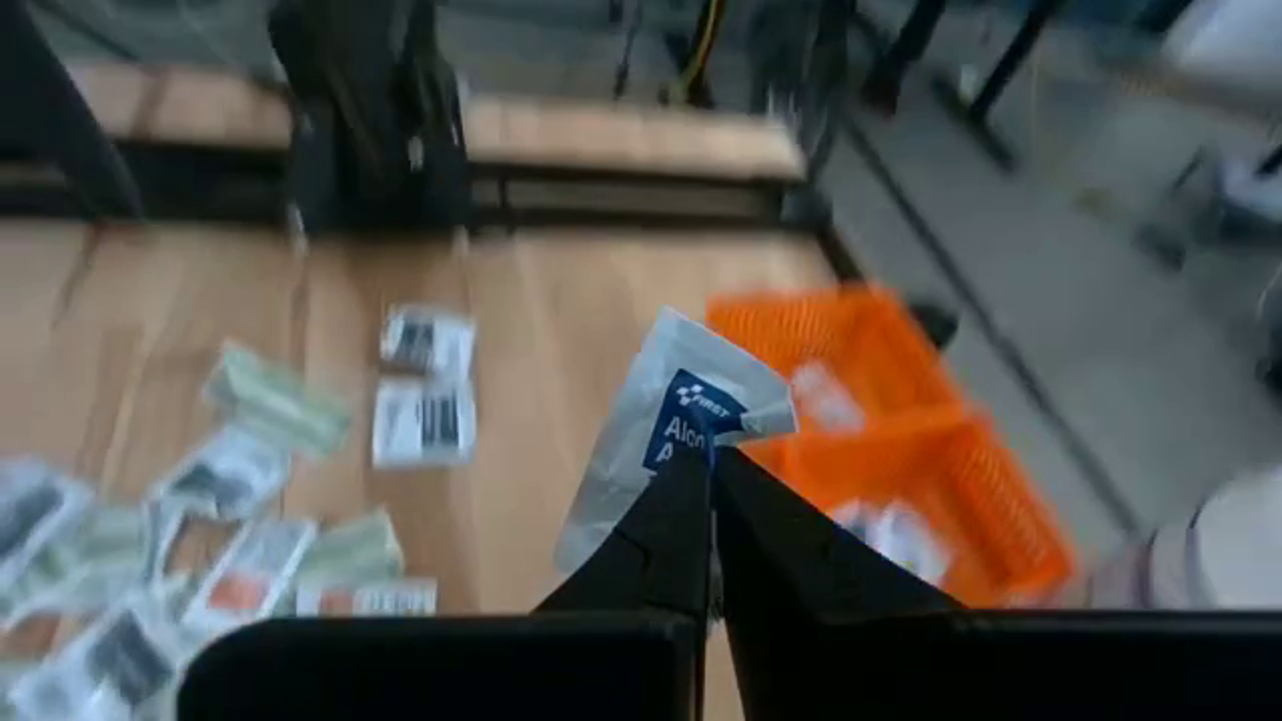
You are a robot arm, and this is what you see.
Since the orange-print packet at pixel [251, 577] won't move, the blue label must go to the left in the image to meet it.
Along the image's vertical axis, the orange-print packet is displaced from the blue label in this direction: down.
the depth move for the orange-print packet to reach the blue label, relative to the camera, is closer
